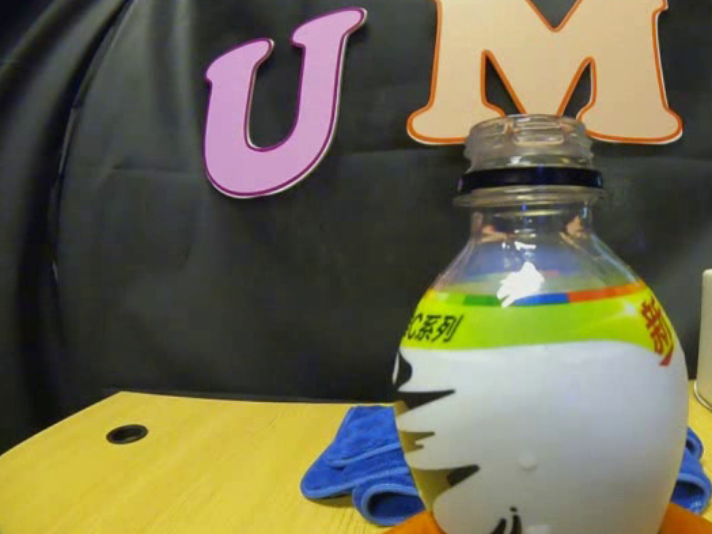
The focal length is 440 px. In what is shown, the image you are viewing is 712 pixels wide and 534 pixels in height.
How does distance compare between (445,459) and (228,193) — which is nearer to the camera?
(445,459)

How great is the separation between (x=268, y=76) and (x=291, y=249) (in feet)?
1.01

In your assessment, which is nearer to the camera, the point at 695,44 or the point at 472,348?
the point at 472,348

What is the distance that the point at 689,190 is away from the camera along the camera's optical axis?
43.0 cm

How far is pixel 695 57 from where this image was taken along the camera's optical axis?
1.346ft

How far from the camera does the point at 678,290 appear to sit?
441 mm

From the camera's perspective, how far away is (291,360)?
606 mm

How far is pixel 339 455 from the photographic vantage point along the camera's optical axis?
0.33 m

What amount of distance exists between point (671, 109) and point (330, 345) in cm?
58.5

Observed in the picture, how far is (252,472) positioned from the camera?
34.8 centimetres

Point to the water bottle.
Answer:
(544, 419)

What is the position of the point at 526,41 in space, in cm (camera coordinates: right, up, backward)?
(18.7, 35.1, -48.7)

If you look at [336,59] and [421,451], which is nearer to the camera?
[421,451]

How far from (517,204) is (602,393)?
4.1cm

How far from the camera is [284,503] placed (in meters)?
0.29

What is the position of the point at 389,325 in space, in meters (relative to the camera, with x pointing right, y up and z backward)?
(0.042, -0.085, -0.562)

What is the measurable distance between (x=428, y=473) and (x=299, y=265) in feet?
1.75

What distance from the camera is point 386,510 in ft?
0.81
